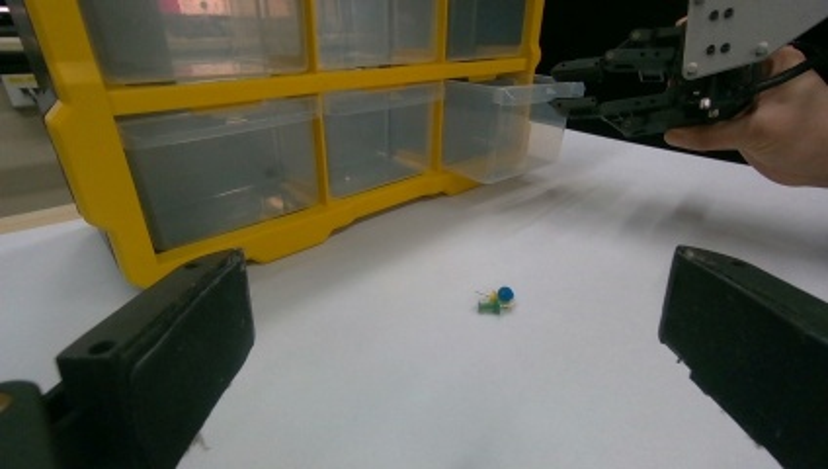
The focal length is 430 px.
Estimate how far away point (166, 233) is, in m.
0.255
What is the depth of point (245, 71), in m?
0.252
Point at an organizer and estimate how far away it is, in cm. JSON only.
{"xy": [250, 124], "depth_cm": 25.6}
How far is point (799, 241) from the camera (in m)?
0.352
